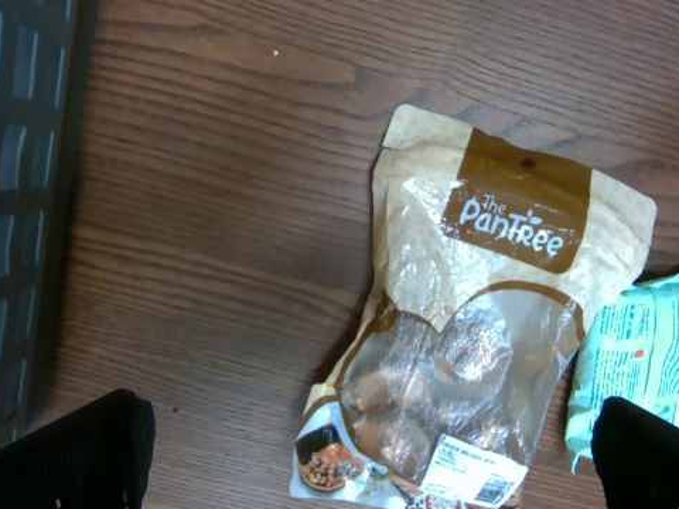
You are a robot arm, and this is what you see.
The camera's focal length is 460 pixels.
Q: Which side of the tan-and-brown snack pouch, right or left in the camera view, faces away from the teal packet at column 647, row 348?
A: Left
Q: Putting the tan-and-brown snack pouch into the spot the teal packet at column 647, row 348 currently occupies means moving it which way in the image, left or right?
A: Right
